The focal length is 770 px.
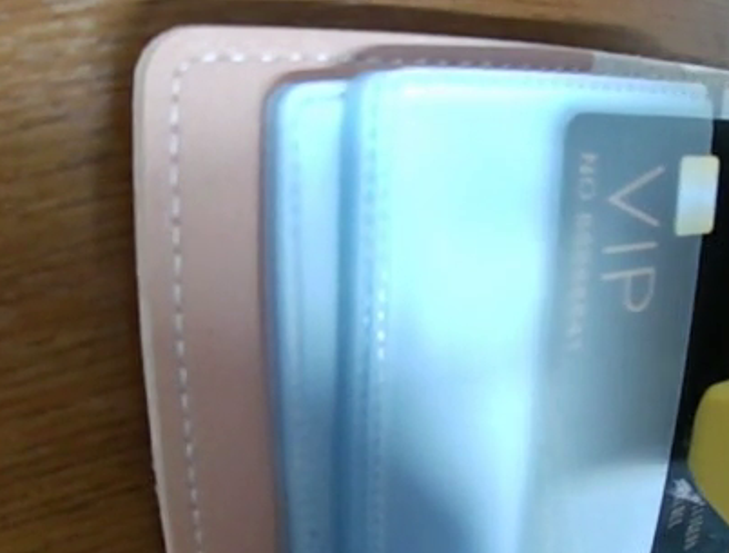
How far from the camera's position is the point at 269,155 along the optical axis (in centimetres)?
7.2

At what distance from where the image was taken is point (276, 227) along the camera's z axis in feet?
0.240

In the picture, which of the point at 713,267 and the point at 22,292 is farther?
the point at 713,267

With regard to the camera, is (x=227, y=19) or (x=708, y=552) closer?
(x=227, y=19)

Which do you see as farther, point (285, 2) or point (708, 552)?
point (708, 552)

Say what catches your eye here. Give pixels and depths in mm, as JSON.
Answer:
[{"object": "pink wallet", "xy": [187, 289], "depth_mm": 74}]

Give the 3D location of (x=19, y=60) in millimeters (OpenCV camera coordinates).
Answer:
(-33, -20, 64)

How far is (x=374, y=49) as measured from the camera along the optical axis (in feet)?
0.257

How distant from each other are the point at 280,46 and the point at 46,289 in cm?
3.3

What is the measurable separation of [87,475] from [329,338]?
31 millimetres

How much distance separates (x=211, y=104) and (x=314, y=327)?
0.079 ft

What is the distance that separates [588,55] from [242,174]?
5.1 cm

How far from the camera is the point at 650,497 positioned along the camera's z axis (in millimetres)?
107

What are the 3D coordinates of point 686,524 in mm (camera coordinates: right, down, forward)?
(53, 42, 114)

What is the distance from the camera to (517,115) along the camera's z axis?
0.253ft

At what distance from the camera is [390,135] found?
0.071 metres

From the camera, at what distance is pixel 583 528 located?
0.331ft

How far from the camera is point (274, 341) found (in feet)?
0.251
